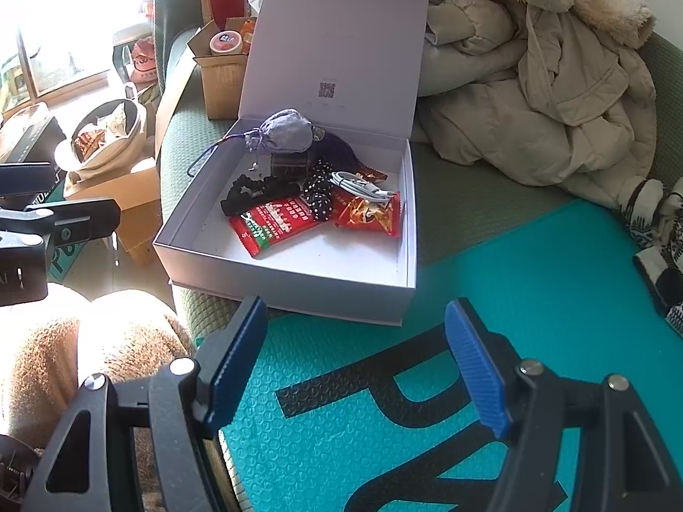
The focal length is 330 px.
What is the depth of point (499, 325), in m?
0.29
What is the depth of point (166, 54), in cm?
83.0
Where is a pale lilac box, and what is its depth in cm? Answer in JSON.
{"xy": [341, 21], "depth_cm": 37.7}
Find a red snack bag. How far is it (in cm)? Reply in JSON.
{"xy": [262, 226], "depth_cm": 33.2}
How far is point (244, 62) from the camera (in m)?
0.43
